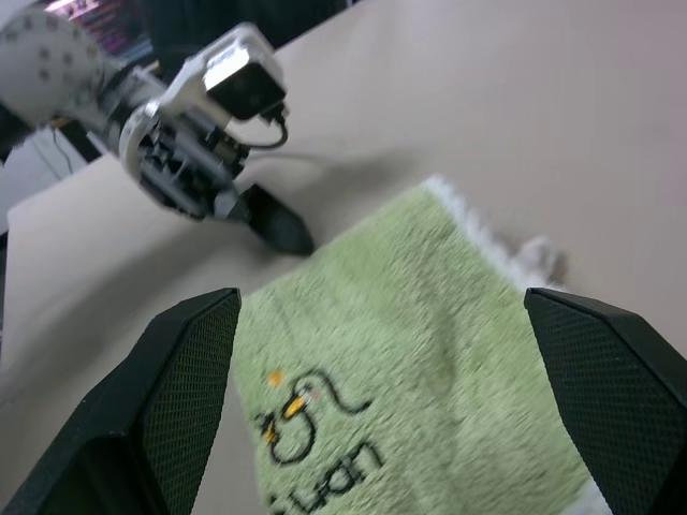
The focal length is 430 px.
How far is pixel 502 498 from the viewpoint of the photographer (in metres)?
0.134

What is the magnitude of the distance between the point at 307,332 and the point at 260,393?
35mm

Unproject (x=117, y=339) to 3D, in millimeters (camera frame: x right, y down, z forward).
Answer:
(-138, 49, 262)

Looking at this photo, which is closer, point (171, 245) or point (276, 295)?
point (276, 295)

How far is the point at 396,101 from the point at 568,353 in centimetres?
30.5

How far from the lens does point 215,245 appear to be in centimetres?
29.6

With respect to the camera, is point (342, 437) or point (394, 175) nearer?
point (342, 437)

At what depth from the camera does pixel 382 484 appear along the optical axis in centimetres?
14.8

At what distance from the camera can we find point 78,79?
26.6 centimetres

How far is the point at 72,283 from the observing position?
33.2 cm

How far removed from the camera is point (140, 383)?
0.061 m

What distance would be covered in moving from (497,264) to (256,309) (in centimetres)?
12.6

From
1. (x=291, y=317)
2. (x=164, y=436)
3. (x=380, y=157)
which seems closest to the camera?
(x=164, y=436)

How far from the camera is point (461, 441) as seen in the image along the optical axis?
0.150m

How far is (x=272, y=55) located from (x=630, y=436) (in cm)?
26.0

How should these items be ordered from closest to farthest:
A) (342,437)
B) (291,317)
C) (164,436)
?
(164,436)
(342,437)
(291,317)

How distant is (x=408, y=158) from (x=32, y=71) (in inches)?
9.29

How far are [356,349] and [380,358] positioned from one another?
13 millimetres

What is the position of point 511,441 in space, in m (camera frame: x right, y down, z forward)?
(0.059, 0.062, 0.144)

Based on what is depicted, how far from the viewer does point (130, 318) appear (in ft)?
0.894

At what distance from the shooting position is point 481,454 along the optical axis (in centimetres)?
14.5

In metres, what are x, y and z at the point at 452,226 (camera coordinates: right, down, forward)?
(0.057, -0.017, 0.214)
